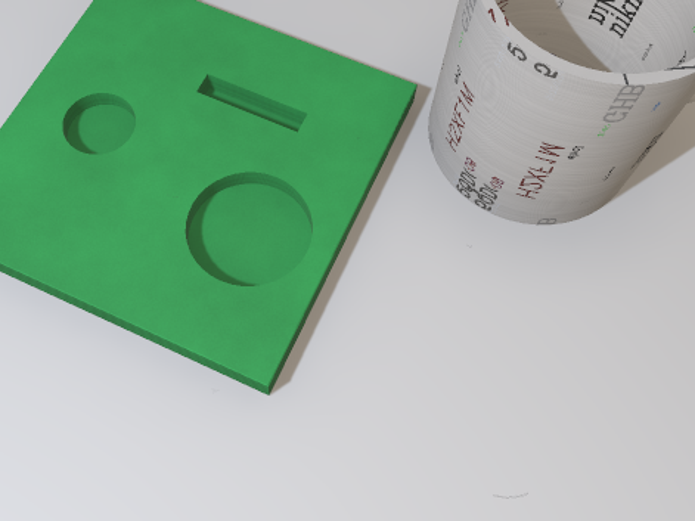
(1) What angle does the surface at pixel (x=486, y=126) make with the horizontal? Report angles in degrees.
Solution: 90 deg
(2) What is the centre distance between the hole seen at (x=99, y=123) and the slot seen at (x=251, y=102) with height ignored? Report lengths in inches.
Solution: 2.7 in
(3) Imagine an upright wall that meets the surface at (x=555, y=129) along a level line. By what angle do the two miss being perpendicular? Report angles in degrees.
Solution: 90 deg
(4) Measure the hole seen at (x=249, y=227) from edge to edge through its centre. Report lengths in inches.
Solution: 2.1 in
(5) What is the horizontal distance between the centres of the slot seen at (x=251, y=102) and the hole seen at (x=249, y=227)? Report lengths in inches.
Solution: 2.5 in
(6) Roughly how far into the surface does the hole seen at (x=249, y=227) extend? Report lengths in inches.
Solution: 0.4 in
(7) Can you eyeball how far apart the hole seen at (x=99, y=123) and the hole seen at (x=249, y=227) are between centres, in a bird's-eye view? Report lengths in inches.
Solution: 3.4 in
